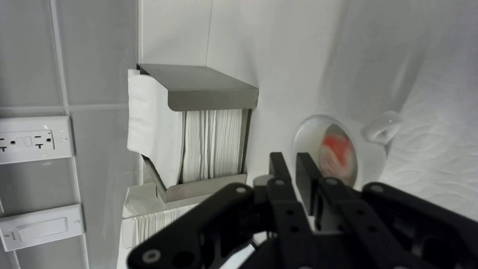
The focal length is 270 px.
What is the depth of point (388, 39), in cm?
18.8
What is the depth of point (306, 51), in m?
0.26
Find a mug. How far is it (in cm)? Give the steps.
Pixel: (344, 144)
Edge pixels: (302, 122), (386, 155)
Span in pixels = √((386 - 302)² + (155 - 122)²) = 90 px
Real span ≈ 5.9 cm
Depth = focal length × real span / span in pixels = 270 × 5.9 / 90 = 17.7 cm
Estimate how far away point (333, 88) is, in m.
0.23
